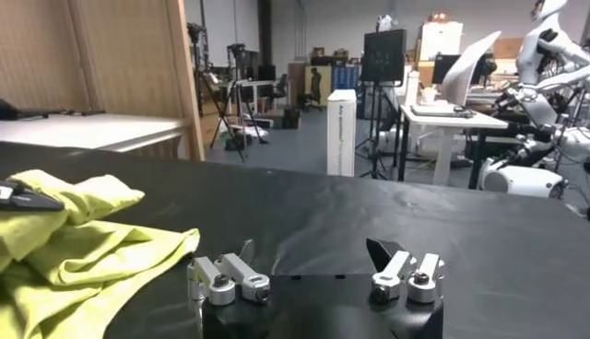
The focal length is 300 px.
Operator: Of pixel (x=461, y=143) and the shirt at pixel (x=93, y=253), which has the smaller depth?
a. pixel (x=461, y=143) b. the shirt at pixel (x=93, y=253)
Robot: b
Operator: Tell me how far into the scene pixel (x=152, y=23) sits, measured from the camera.
a. 4.914 meters b. 2.752 meters c. 1.541 meters
Robot: c
Operator: Tell me if pixel (x=394, y=237) is beyond 0.59 meters from the camera.
a. No b. Yes
Robot: a
Operator: Range to pixel (x=83, y=91)?
a. 3.573 meters b. 2.045 meters
Robot: b
Operator: Less than 0.2 meters from the camera: is that where pixel (x=174, y=251) is?
a. Yes b. No
Robot: b
